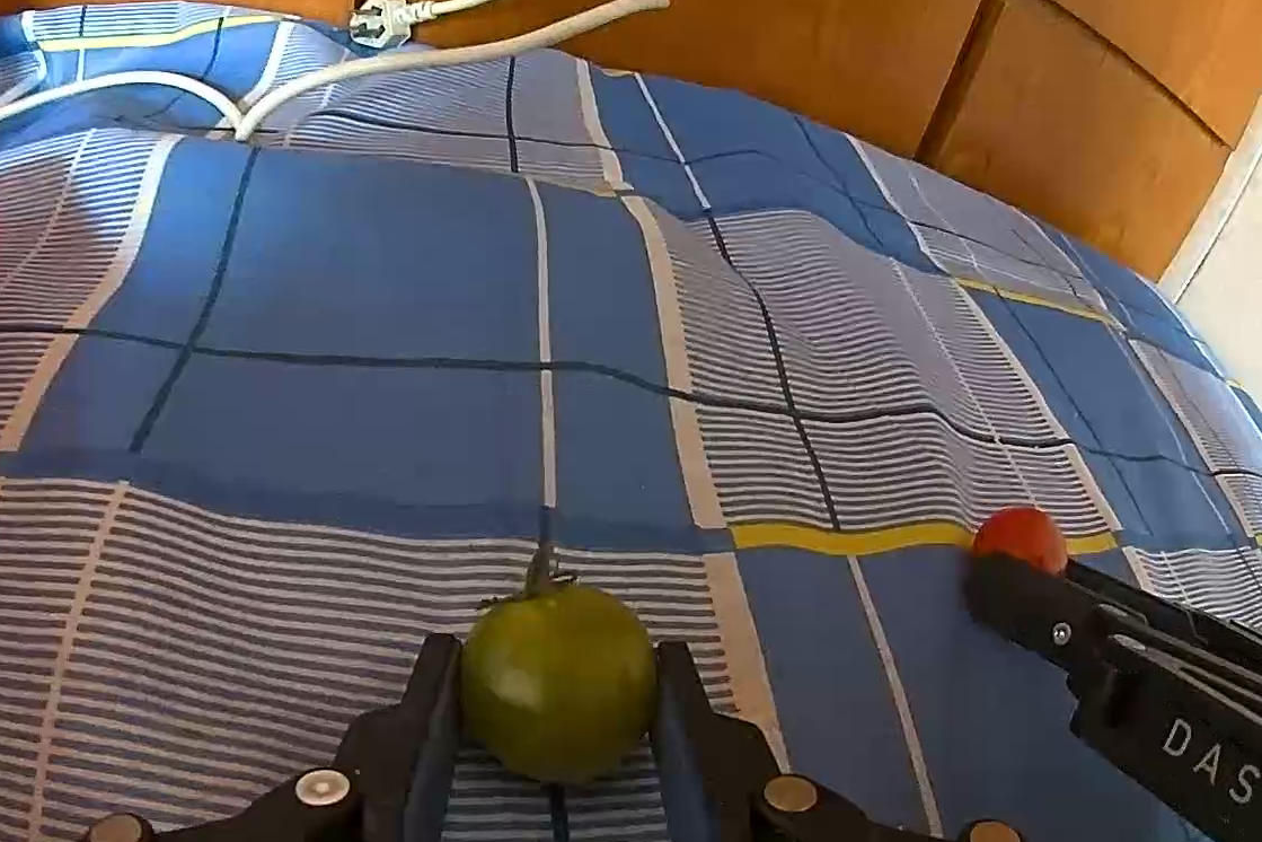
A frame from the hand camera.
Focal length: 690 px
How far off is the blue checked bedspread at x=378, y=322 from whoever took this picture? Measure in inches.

Depth: 7.1 inches.

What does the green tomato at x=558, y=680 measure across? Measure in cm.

Somewhere near 3.2 centimetres.

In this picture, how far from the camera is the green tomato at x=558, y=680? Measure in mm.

Somewhere near 99 millimetres.

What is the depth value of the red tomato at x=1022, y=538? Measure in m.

Its depth is about 0.150 metres.

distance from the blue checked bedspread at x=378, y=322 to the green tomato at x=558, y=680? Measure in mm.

roughly 119 millimetres

